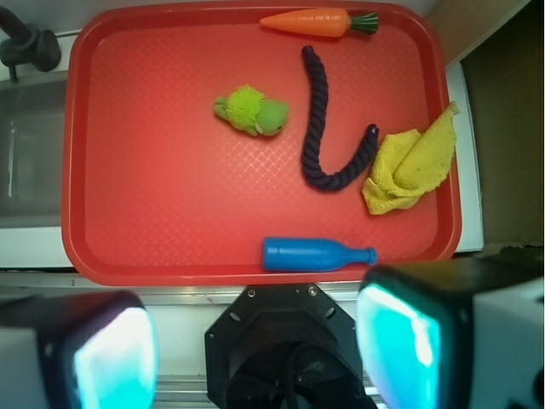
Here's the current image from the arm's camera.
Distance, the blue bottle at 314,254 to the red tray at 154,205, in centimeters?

16.9 cm or so.

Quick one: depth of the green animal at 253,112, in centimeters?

About 26.1 cm.

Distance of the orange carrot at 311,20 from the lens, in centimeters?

I'd estimate 29.0 cm.

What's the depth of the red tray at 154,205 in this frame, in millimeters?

Looks like 291 mm.

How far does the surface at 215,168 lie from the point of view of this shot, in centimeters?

About 29.4 cm.

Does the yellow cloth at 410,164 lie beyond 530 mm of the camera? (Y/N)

N

